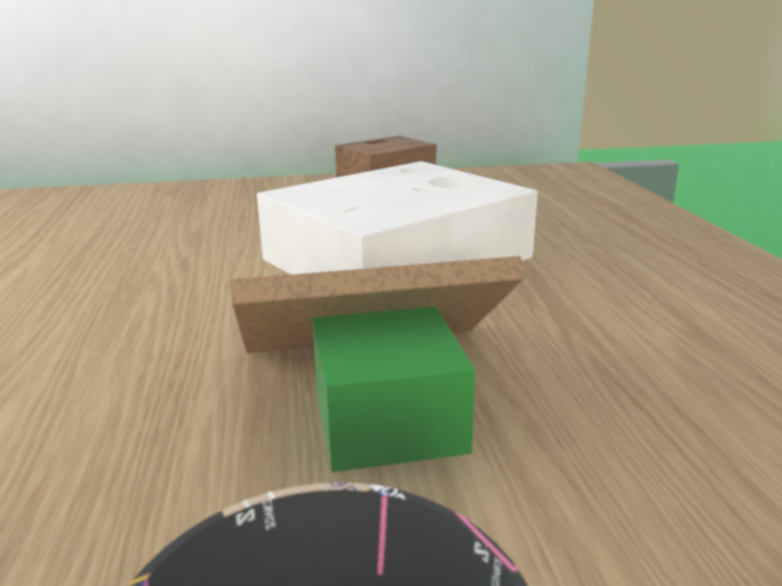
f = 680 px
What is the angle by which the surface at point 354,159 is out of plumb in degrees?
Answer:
0
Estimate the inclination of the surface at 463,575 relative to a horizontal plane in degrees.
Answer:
87
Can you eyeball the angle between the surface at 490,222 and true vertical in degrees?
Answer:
0
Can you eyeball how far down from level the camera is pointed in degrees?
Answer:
23
